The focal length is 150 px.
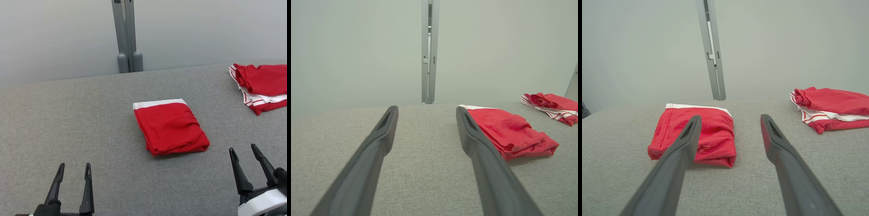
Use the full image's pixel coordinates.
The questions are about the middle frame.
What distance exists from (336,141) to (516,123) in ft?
1.36

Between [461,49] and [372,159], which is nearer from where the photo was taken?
[372,159]

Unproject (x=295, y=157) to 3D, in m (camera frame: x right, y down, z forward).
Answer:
(-0.291, 0.105, 0.275)

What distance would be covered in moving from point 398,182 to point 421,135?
130 mm

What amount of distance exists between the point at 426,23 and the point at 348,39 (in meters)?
0.39

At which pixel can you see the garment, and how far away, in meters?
(509, 131), 0.309 meters

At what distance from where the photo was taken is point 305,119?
431mm

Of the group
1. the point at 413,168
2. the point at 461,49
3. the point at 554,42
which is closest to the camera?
the point at 413,168

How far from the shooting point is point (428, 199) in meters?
0.23

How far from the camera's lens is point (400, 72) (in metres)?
0.77

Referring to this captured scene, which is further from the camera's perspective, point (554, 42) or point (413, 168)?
point (554, 42)

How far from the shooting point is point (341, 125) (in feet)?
1.26

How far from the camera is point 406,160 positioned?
287mm

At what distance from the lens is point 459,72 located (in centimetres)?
83.8

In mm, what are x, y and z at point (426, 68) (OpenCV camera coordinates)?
(-44, -219, 787)

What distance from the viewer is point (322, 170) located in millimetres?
253

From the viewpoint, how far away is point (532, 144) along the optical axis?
0.29 metres

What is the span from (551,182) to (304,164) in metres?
0.47
